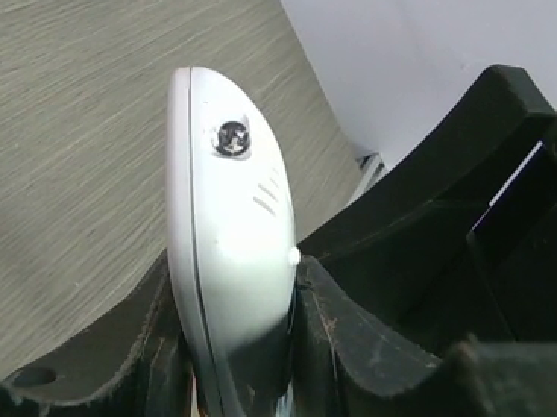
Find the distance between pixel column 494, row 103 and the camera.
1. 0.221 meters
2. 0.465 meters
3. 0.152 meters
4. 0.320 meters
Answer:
3
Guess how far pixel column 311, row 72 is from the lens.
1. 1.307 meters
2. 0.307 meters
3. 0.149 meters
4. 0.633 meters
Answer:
4
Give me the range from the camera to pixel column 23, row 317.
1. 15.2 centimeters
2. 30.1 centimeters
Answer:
2
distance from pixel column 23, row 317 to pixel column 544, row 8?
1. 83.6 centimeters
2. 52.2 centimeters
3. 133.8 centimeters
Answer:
2
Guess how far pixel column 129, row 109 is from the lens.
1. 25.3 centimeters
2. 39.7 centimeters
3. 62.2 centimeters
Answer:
2
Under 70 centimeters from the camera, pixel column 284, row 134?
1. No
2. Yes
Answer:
2
